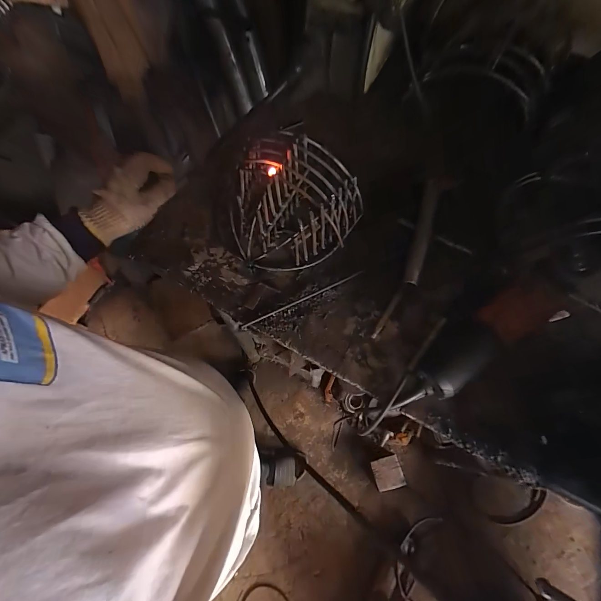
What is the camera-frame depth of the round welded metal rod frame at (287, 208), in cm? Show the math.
Edges: (292, 127), (292, 271)
Actual span across the view ≈ 22.3 cm
Span in the image = 271 − 127 = 144 px
Focal length ≈ 300 px
Distance = focal length × actual span / span in the image = 300 × 22.3 / 144 = 46.5 cm
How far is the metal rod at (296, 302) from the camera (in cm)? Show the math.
Edges: (240, 328), (362, 273)
Actual span across the view ≈ 20.6 cm
Span in the image = √((362 − 240)² + (328 − 273)²) = 134 px
Distance = focal length × actual span / span in the image = 300 × 20.6 / 134 = 46.1 cm
